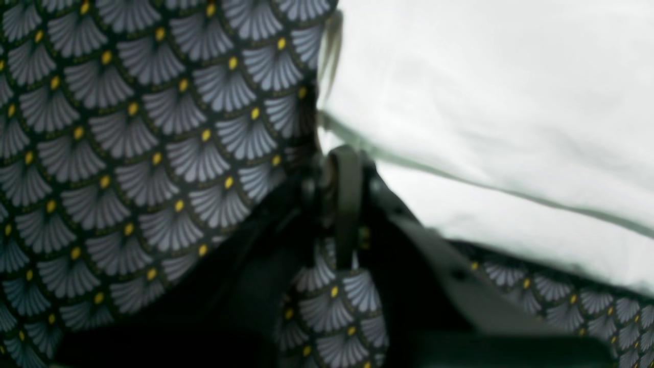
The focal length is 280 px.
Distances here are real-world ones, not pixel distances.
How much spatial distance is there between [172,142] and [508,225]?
0.201m

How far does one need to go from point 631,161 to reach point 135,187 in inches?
12.16

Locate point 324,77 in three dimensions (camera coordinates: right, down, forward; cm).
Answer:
(-0.5, -5.9, 15.0)

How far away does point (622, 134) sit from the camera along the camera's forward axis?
18.1 cm

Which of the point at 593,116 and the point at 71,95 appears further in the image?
the point at 593,116

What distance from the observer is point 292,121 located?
154mm

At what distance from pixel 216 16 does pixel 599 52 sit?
23.2cm

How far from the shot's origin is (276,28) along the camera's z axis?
0.488ft

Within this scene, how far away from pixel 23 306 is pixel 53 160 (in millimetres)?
79

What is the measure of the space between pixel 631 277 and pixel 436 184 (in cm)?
16.1

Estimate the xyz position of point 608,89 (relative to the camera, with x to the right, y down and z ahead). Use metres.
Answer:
(0.178, -0.063, 0.176)

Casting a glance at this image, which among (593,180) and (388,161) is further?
(593,180)

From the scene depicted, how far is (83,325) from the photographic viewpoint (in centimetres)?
14.5

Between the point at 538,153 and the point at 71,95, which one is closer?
the point at 71,95

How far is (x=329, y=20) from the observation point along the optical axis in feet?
0.502

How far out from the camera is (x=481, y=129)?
0.166m

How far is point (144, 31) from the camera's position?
0.458ft

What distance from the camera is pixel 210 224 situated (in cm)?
15.2

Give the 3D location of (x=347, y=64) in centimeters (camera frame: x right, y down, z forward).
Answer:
(0.8, -6.8, 15.3)

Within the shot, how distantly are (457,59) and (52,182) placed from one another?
9.06 inches

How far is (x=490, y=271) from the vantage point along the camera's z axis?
173 mm
